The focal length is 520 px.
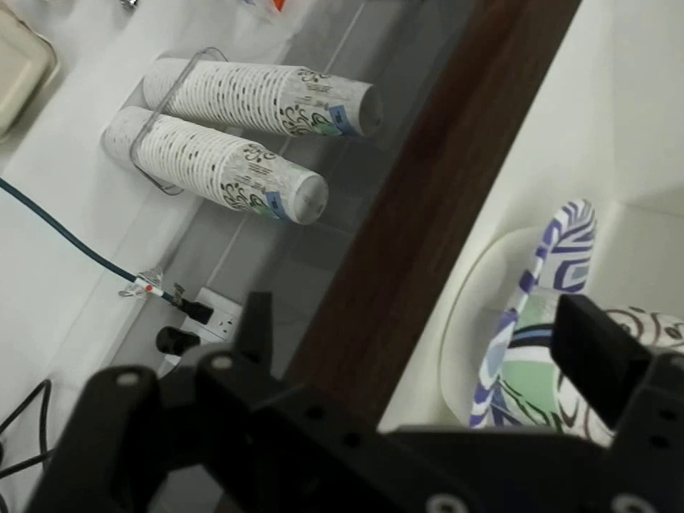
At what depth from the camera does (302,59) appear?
857mm

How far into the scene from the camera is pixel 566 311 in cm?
15.5

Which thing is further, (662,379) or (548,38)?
(548,38)

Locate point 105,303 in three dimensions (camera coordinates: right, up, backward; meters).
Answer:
(-0.378, -0.076, -0.816)

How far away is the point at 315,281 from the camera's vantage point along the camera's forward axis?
689 mm

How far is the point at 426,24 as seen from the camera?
0.774 metres

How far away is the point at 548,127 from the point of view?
11.43 inches

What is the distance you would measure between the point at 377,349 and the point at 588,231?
12.5cm

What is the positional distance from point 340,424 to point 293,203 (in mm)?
502

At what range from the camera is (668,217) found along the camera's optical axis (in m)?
0.507

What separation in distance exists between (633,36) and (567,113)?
8.0 centimetres

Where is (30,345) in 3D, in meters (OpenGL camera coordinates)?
(-0.477, -0.136, -0.776)

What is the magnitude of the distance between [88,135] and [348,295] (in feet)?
2.128

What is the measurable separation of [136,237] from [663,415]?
0.852 m

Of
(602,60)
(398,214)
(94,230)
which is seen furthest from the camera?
(94,230)

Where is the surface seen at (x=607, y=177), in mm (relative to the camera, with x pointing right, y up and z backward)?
(230, 69, -469)

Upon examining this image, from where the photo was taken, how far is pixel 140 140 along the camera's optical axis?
2.348 feet

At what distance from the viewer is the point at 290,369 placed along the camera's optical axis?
0.261m

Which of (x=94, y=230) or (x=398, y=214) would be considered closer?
(x=398, y=214)

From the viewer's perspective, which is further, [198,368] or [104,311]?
[104,311]

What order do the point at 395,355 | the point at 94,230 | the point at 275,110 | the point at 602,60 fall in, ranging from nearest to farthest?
the point at 395,355, the point at 602,60, the point at 275,110, the point at 94,230

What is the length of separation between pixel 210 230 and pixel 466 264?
604 mm

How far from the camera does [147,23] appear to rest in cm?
77.4
